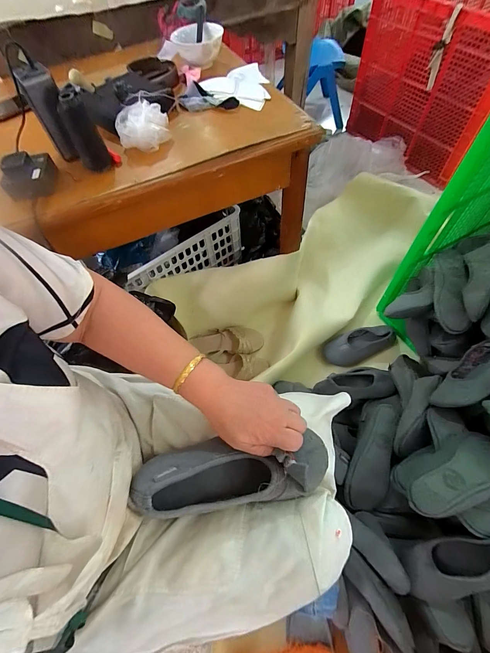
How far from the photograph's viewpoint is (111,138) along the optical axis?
0.59 metres

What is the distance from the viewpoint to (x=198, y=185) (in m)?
0.56

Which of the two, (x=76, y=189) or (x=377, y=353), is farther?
(x=377, y=353)

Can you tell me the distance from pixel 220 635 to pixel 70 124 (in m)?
0.74

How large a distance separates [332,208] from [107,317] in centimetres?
101.3

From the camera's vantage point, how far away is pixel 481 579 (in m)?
0.52

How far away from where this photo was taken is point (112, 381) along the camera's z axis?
0.47 metres

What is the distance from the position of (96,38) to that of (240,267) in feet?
2.42

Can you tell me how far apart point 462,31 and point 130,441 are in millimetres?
1499

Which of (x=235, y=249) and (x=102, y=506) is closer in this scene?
(x=102, y=506)

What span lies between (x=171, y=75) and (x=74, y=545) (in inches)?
35.26

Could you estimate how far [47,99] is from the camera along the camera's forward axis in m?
0.49

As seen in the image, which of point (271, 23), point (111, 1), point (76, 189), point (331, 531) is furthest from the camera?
point (271, 23)

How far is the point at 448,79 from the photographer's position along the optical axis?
3.516 feet

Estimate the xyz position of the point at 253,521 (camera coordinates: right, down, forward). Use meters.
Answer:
(0.010, 0.234, 0.362)

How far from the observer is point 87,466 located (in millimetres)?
299

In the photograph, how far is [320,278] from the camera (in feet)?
3.43

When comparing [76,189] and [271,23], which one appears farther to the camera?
[271,23]

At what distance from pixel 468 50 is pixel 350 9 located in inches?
44.08

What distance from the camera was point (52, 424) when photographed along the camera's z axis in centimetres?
24.8

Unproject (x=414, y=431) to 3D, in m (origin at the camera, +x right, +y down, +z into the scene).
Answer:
(0.381, 0.237, 0.676)

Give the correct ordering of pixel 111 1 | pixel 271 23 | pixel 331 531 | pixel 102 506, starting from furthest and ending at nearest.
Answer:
pixel 271 23 → pixel 111 1 → pixel 331 531 → pixel 102 506

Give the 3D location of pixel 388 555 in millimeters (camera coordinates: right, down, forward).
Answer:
(277, 441, 579)
